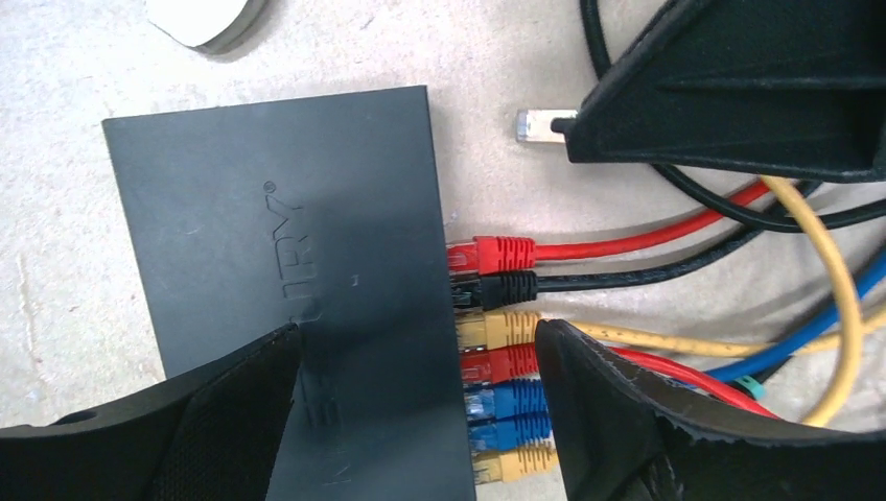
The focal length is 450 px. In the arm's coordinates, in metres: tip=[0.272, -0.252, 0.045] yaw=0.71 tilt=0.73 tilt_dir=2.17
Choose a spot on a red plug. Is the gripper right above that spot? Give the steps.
Red plug: pixel (493, 365)
Spot straight below the gripper: (424, 322)
Offset right in the image ≈ 0.026 m
Offset up in the image ≈ -0.020 m
Image right, in the arm's axes = (cos(yaw), sin(yaw)) = (cos(0.71), sin(0.71)) = (0.758, 0.652)
Image up, in the arm's axes = (-sin(yaw), cos(yaw)) = (-0.652, 0.758)
Move = offset right * image right + offset up * image up = 0.026 * (0.758, 0.652) + (-0.020) * (-0.652, 0.758) = (0.033, 0.002) m
Goal = tip + move = (0.272, -0.252) + (0.033, 0.002) = (0.305, -0.250) m
Distance to move = sqrt(0.033^2 + 0.002^2) = 0.033 m
Lined up (within 0.02 m)? 0.033 >= 0.02, so no
